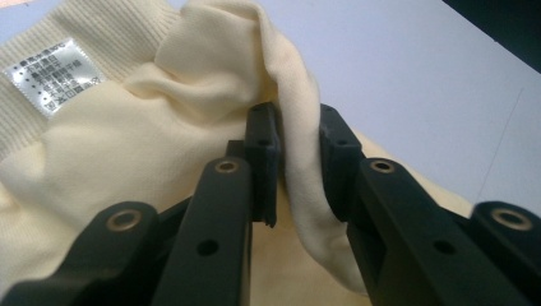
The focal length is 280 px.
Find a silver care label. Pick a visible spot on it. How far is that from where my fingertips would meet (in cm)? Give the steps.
Where the fingertips would meet: at (282, 141), depth ≈ 10.8 cm
Silver care label: at (54, 77), depth ≈ 13.6 cm
Forward = object depth - fingertip depth = 13.6 - 10.8 = 2.8 cm
Right of the fingertips ≈ -11.2 cm
Down from the fingertips ≈ -3.3 cm
Straight-line distance = sqrt(forward^2 + right^2 + down^2) = sqrt(2.8^2 + (-11.2)^2 + (-3.3)^2) = 12.0 cm
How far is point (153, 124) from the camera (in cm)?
12.5
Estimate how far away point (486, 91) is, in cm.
27.7
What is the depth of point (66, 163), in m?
0.11
